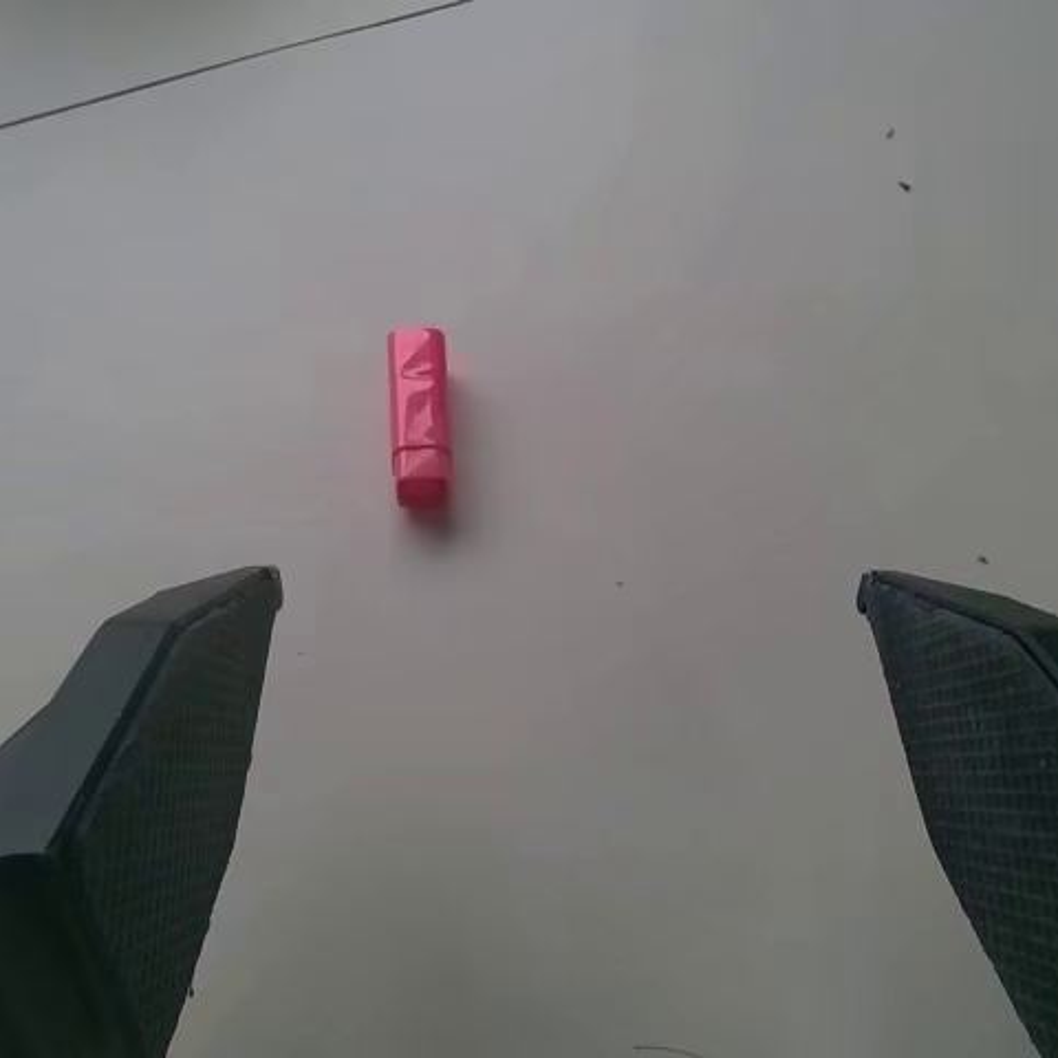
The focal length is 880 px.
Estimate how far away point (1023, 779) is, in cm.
7.2
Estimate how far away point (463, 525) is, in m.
0.152
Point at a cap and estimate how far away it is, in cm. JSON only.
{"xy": [422, 413], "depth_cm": 14.7}
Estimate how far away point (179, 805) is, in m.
0.071
